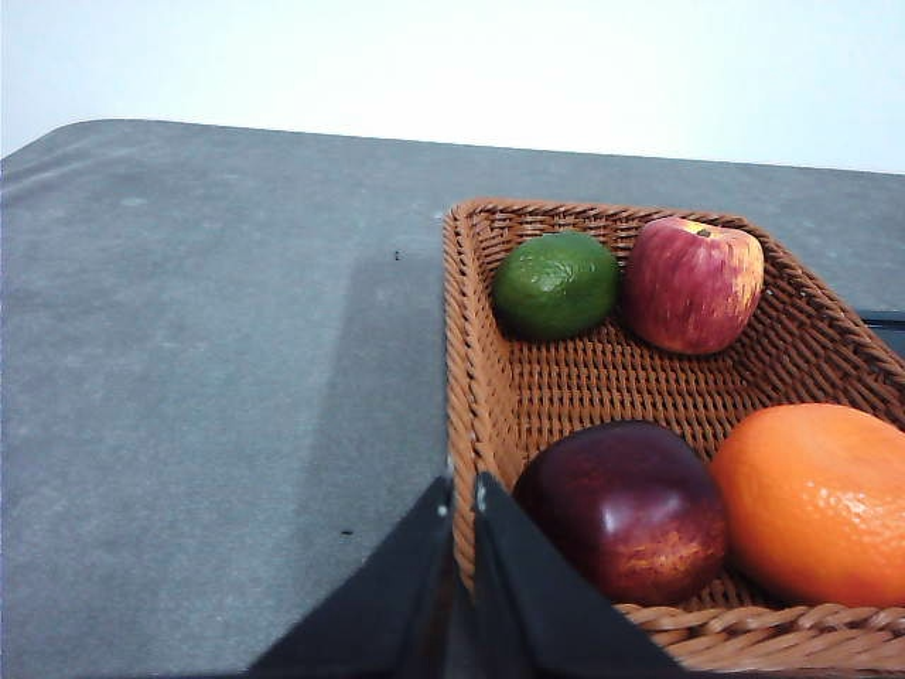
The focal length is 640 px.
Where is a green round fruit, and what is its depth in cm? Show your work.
Position in the image: (556, 285)
Edge pixels: (492, 299), (618, 274)
Size in the image = sqrt((618 - 492)**2 + (299 - 274)**2) = 128 px
Physical size ~ 7.2 cm
Distance from the camera = focal length * physical size / size in the image = 640 * 7.2 / 128 = 36.0 cm
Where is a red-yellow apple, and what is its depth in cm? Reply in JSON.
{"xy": [693, 283], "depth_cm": 32.6}
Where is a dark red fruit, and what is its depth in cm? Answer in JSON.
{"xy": [629, 509], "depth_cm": 19.2}
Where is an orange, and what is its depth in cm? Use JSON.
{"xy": [813, 502], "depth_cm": 20.3}
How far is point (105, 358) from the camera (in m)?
0.341
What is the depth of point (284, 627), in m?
0.223
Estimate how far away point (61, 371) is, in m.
0.329
